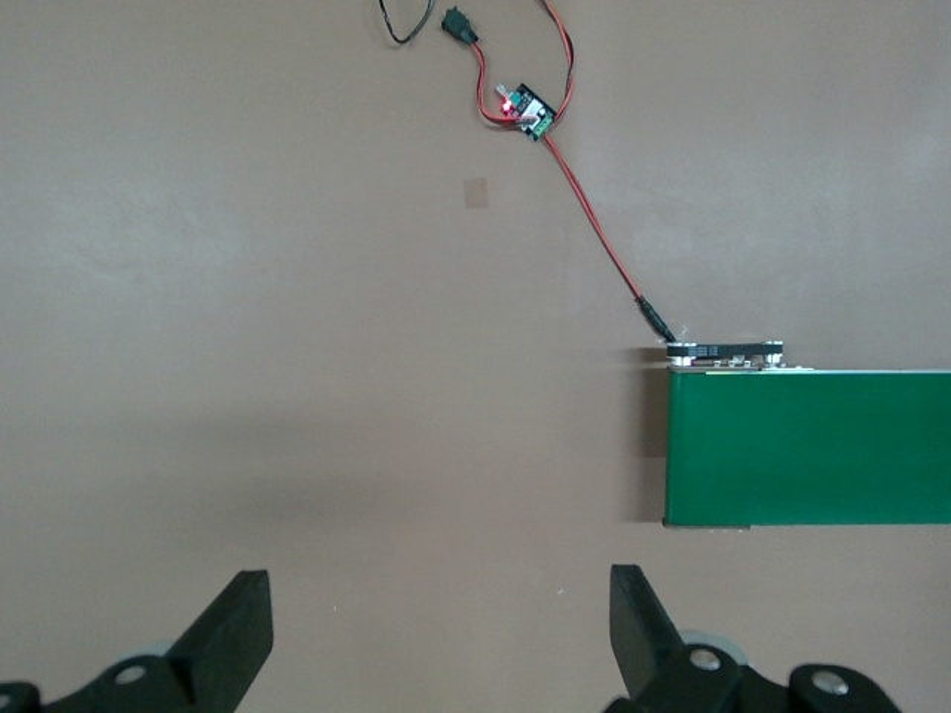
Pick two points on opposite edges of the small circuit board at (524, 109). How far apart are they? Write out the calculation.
Actual span ≈ 6.7 cm
Edge pixels: (498, 86), (547, 129)
Span in the image = √((547 − 498)² + (129 − 86)²) = 65 px
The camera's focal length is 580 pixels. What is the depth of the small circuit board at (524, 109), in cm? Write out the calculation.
Depth = focal length × actual span ÷ span in the image = 580 × 6.7 ÷ 65 = 59.8 cm
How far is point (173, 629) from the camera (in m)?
0.64
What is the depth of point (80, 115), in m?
0.58
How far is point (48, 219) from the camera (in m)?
0.59
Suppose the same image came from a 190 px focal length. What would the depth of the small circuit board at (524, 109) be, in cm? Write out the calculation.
Depth = focal length × actual span ÷ span in the image = 190 × 6.7 ÷ 65 = 19.6 cm
